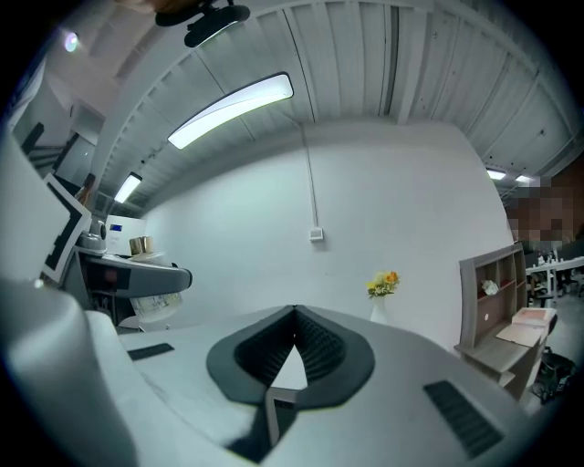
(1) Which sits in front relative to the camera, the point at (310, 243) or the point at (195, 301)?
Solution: the point at (310, 243)
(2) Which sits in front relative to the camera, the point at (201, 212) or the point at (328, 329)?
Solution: the point at (328, 329)
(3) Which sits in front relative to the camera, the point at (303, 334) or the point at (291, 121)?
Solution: the point at (303, 334)
